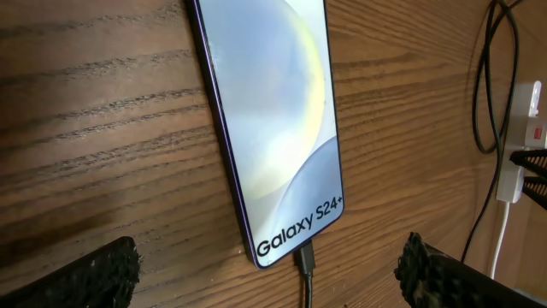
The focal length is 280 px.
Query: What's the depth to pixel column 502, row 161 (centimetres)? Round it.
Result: 45 centimetres, roughly.
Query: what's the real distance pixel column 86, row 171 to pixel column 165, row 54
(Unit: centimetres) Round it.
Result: Looks like 5 centimetres.
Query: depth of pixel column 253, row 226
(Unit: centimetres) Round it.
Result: That's 14 centimetres.
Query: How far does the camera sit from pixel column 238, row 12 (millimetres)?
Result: About 118 millimetres from the camera.
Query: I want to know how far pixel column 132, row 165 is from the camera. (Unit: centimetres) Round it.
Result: Approximately 11 centimetres.
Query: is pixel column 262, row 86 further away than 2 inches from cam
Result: yep
